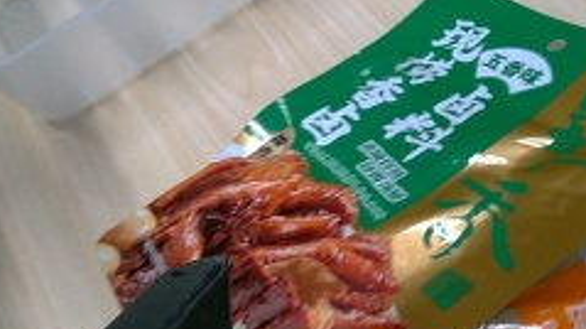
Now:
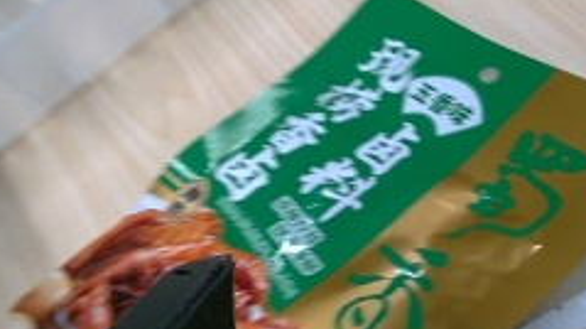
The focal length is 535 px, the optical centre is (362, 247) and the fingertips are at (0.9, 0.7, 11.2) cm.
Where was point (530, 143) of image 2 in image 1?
out of view
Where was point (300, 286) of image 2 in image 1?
[388, 210]
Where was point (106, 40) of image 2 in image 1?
[195, 15]
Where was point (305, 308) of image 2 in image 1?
[394, 227]
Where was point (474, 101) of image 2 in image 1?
[544, 66]
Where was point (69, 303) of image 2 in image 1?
[156, 233]
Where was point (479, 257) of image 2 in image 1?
[557, 184]
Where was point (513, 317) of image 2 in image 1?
out of view
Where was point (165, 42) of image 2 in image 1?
[250, 20]
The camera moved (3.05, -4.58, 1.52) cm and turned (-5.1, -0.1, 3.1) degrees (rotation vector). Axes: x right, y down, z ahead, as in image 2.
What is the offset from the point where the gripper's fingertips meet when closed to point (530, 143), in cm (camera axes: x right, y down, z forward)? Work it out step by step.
Match in image 1: out of view, so can't triangulate
Depth by eye ≈ 18.2 cm
Right of the camera = (x − centre x) × depth / focal length = (530 − 362) × 18.2 / 535 = 5.7 cm
Down from the camera = (y − centre y) × depth / focal length = (143 − 247) × 18.2 / 535 = -3.5 cm
Offset = (right, down, depth) − fingertips = (5.7, -3.5, 18.2) − (0.9, 0.7, 11.2) = (4.8, -4.2, 7.0) cm
Between the fingers? no
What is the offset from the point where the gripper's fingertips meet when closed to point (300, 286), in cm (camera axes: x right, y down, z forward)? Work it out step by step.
Match in image 1: (388, 210)
Lens distortion: small
With the camera's turn undone = (388, 210) rotated by (5.1, 0.1, -3.1) degrees = (386, 160)
Shift in y = 160 − 286 = -126 px
Pixels from centre = 160 − 247 = -87 px
Depth = (focal length × move down − pixels from centre × move ahead) / shift = (535 × (-4.58) − (-87) × 1.52) / (-126) = (-2450.3 − (-132.24)) / (-126) = -2318.06 / (-126) = 18.4 cm
Right of the camera = (x − centre x) × depth / focal length = (300 − 362) × 18.4 / 535 = -2.1 cm
Down from the camera = (y − centre y) × depth / focal length = (286 − 247) × 18.4 / 535 = 1.3 cm
Offset = (right, down, depth) − fingertips = (-2.1, 1.3, 18.4) − (0.9, 0.7, 11.2) = (-3.0, 0.6, 7.2) cm
Between the fingers? no
